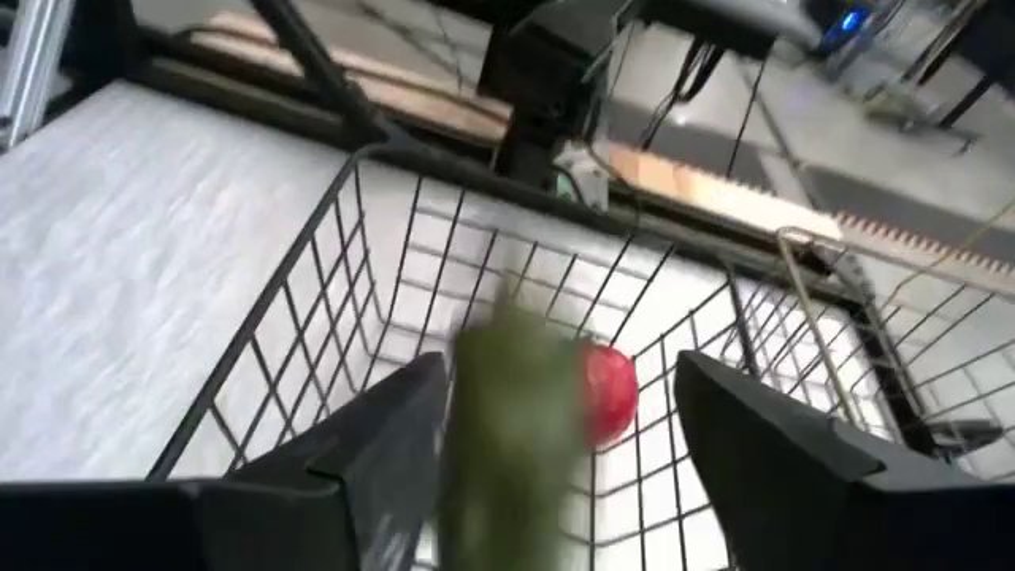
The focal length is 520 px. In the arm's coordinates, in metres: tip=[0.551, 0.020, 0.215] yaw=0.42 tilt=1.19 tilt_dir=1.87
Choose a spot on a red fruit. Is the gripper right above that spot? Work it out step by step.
Red fruit: at (605, 394)
Spot straight below the gripper: below the image
Offset right in the image ≈ 0.086 m
Offset up in the image ≈ 0.105 m
Image right, in the arm's axes = (cos(yaw), sin(yaw)) = (cos(0.42), sin(0.42)) = (0.913, 0.408)
Image up, in the arm's axes = (-sin(yaw), cos(yaw)) = (-0.408, 0.913)
Move = offset right × image right + offset up × image up = 0.086 × (0.913, 0.408) + 0.105 × (-0.408, 0.913) = (0.036, 0.131) m
Target = tip + move = (0.551, 0.020) + (0.036, 0.131) = (0.587, 0.151) m
Length of the move = √(0.036² + 0.131²) = 0.136 m
Lined up (within 0.02 m)? 0.136 ≥ 0.02, so no
